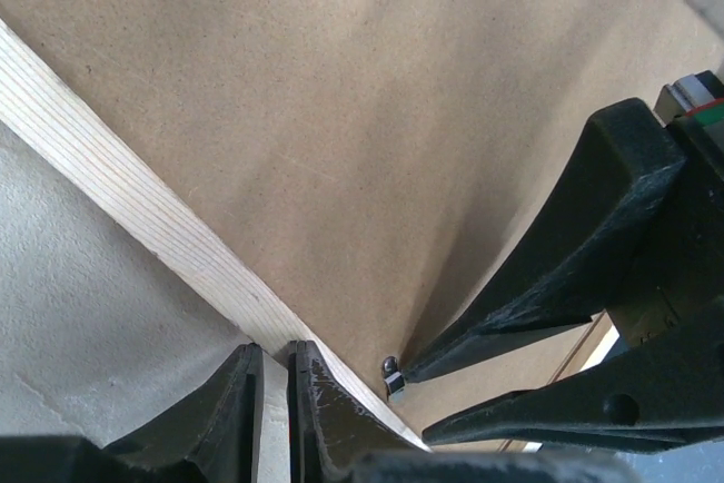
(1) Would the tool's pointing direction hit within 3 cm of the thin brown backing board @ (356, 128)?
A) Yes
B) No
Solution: B) No
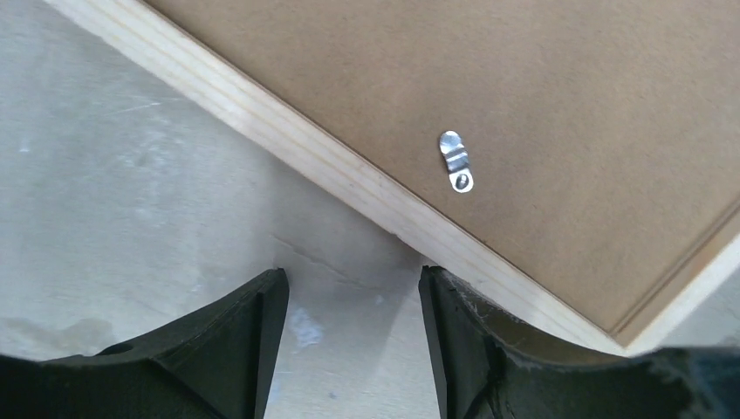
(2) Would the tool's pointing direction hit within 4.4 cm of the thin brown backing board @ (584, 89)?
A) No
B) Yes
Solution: A) No
